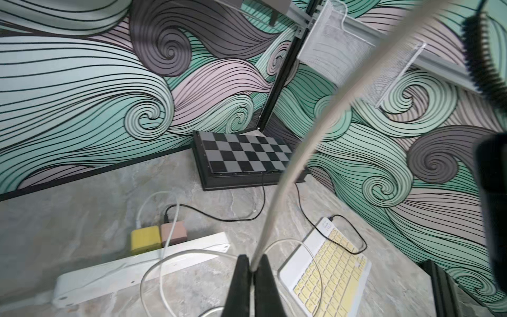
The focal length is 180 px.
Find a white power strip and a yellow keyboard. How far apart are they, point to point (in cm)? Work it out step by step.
White power strip: pixel (92, 282), depth ≈ 21.8 cm
Yellow keyboard: pixel (344, 269), depth ≈ 41.6 cm
Gap in the image plane ≈ 42.5 cm
Depth gap = 41.6 - 21.8 = 19.8 cm
Total distance = √(gap in the image plane² + depth gap²) = √(42.5² + 19.8²) = 46.9 cm
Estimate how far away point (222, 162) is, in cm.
46.1
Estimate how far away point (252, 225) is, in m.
0.410
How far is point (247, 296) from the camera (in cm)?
6.6
